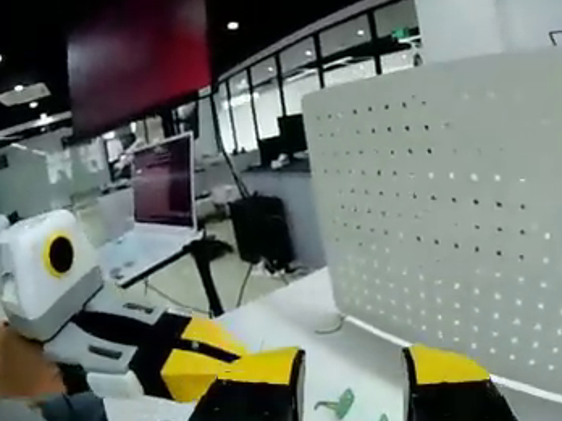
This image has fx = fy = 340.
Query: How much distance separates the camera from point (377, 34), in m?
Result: 3.606 m
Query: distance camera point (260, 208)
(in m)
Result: 2.757 m
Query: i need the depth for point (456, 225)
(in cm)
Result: 32.2 cm
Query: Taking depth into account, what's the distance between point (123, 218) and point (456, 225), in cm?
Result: 399.7 cm
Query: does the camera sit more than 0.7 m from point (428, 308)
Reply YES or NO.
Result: NO
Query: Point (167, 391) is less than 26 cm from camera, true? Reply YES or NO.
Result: YES
